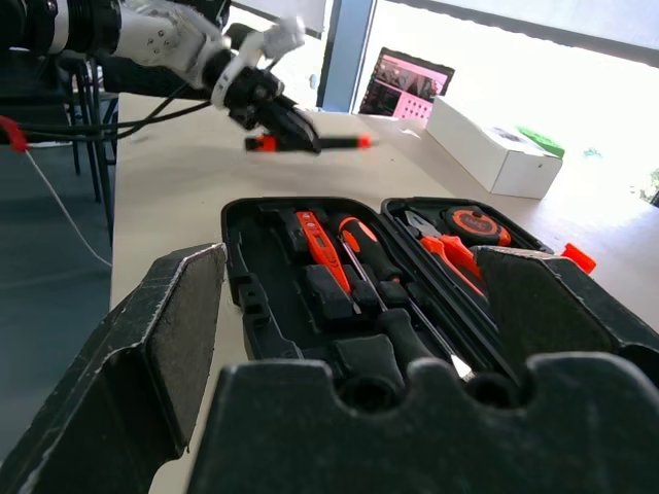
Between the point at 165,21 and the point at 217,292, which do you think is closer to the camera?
the point at 217,292

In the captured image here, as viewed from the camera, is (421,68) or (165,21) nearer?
(165,21)

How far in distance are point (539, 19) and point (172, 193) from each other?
31.09 inches

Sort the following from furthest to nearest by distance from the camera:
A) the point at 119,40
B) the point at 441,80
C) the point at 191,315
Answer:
the point at 441,80 → the point at 119,40 → the point at 191,315

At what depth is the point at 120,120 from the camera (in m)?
0.480

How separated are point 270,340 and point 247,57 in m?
0.275

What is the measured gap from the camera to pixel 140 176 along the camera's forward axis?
0.389m

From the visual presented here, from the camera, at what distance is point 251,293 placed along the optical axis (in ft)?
0.842

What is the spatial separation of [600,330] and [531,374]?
0.019 m

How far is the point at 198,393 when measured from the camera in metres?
0.075

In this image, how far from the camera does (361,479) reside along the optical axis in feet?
0.131

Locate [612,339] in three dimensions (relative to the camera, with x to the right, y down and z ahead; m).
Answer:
(0.043, 0.014, 0.059)

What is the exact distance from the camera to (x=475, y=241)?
1.209 ft

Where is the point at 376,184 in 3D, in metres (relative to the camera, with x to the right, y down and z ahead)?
(0.064, -0.069, 0.483)

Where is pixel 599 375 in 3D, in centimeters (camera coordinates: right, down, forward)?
(3.4, 1.6, 4.9)

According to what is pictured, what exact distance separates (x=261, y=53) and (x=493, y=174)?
33.2 centimetres

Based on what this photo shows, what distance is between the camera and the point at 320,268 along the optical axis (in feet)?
0.974

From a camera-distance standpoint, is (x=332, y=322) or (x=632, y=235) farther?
(x=632, y=235)

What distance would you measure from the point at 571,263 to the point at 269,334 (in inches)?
7.22

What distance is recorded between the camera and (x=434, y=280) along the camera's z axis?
29.8cm

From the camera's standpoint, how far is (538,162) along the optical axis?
531 millimetres

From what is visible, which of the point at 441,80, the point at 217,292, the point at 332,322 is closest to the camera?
the point at 217,292

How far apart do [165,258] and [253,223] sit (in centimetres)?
26.9
